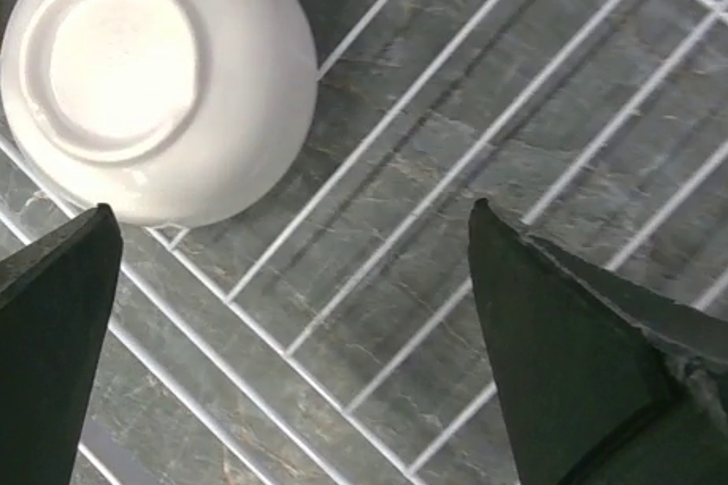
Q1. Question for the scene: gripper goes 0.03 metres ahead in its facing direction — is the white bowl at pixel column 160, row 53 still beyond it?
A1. Yes.

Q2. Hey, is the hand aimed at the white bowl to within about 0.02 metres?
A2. No.

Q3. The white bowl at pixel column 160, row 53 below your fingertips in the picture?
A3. No.

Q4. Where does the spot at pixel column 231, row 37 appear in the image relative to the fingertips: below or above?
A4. Above.

